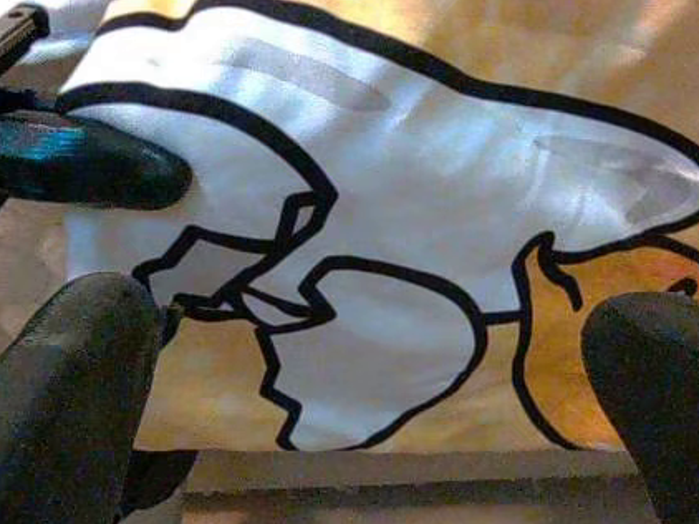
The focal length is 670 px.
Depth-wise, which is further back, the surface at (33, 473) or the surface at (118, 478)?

the surface at (118, 478)

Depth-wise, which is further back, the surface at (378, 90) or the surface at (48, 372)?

the surface at (378, 90)

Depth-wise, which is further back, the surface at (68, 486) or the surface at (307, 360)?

the surface at (307, 360)

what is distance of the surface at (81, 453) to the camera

7.2 centimetres

